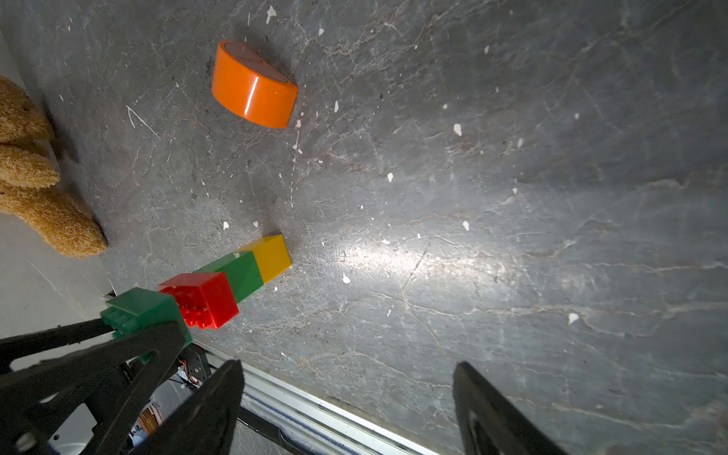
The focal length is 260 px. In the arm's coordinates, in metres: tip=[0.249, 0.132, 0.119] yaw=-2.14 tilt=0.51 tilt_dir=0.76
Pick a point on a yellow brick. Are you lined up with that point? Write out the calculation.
Yellow brick: pixel (269, 250)
Spot straight below the gripper: (425, 253)
Error right in the image: about -0.138 m
Error up in the image: about -0.020 m
Image right, in the arm's axes = (cos(yaw), sin(yaw)) = (cos(-2.14), sin(-2.14)) = (-0.539, -0.842)
Image up, in the arm's axes = (-sin(yaw), cos(yaw)) = (0.842, -0.539)
Move = error right * image right + error up * image up = -0.138 * (-0.539, -0.842) + (-0.020) * (0.842, -0.539) = (0.058, 0.127) m
Target = tip + move = (0.249, 0.132) + (0.058, 0.127) = (0.307, 0.259) m
Distance to move = sqrt(0.058^2 + 0.127^2) = 0.140 m
Lined up (within 0.02 m)? 0.140 >= 0.02, so no
